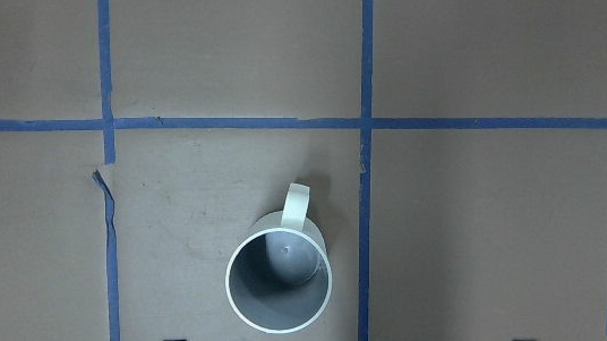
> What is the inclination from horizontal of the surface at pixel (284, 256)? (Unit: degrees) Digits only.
1
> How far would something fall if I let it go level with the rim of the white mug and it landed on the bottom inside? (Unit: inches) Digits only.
3.8
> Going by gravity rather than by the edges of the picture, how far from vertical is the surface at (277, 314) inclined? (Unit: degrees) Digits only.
4
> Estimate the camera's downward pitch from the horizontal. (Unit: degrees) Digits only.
84
